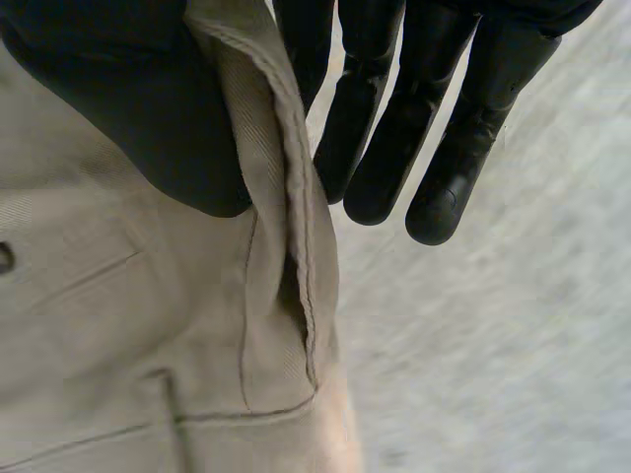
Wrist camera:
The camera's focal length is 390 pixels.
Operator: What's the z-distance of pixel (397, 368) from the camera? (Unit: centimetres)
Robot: 56.1 cm
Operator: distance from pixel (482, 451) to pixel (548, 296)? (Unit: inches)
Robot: 8.7 in
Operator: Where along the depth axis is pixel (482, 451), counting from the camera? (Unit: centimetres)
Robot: 50.0 cm
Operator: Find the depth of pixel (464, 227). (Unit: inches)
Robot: 22.1 in
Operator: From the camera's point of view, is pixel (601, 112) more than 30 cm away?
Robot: Yep
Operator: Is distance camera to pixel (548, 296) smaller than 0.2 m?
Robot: Nope
